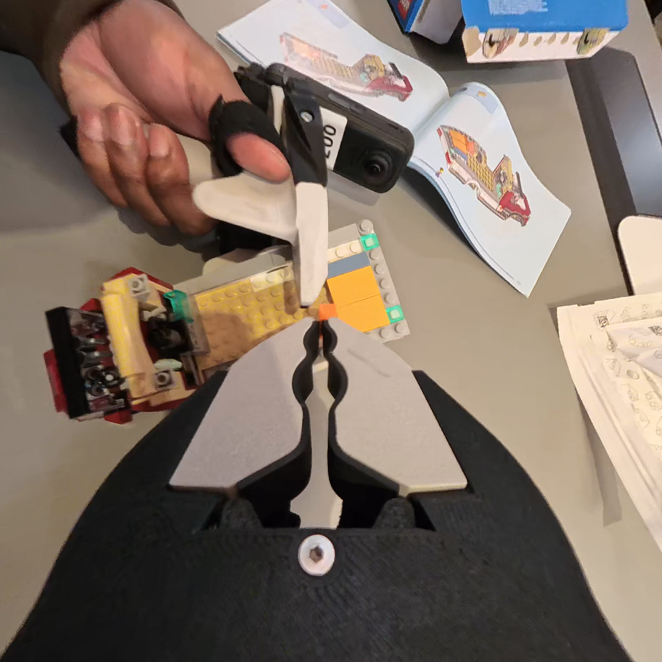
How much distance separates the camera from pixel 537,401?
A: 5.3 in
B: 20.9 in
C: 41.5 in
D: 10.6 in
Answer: D: 10.6 in
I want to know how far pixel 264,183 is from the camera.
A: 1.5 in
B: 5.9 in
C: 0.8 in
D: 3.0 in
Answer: B: 5.9 in
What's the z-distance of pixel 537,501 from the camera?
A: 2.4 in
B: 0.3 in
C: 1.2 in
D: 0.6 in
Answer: A: 2.4 in
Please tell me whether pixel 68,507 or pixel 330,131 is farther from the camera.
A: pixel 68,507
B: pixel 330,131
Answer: B: pixel 330,131
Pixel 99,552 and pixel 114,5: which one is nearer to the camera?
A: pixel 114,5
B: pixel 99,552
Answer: B: pixel 99,552
